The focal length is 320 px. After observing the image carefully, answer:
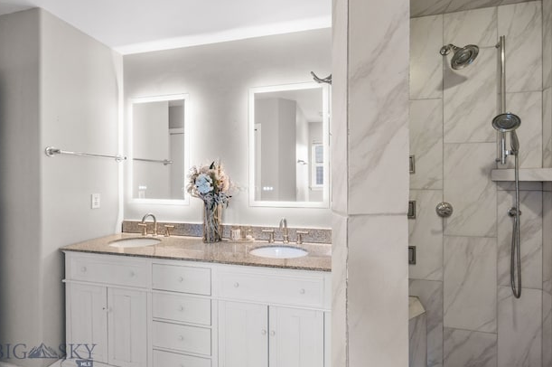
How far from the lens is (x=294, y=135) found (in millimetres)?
2387

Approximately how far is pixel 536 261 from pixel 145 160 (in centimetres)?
290

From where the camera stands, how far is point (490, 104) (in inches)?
80.9

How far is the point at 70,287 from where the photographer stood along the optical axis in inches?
84.7

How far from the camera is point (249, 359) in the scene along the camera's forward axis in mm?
1787

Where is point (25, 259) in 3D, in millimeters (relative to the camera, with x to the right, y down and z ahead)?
(-1605, 490, 2069)

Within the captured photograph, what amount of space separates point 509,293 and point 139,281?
7.62 ft

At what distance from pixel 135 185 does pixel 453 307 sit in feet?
8.48

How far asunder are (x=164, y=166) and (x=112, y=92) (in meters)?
0.75

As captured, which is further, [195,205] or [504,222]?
[195,205]

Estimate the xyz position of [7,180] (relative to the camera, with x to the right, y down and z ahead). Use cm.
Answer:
(-176, -2, 212)

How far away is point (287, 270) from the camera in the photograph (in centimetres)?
174

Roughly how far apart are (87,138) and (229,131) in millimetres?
1068

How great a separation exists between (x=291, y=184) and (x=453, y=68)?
1303 mm

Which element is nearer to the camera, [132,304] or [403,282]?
[403,282]

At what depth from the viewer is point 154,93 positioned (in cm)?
271

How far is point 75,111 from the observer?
2.32 meters

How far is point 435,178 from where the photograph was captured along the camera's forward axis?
2164 millimetres

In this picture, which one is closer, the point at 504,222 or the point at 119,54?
the point at 504,222

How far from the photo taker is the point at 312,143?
2.34 m

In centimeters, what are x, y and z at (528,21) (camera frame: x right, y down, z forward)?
(154, -99, 198)

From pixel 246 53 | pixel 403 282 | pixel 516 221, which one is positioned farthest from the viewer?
pixel 246 53

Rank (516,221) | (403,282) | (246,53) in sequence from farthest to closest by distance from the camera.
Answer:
(246,53)
(516,221)
(403,282)
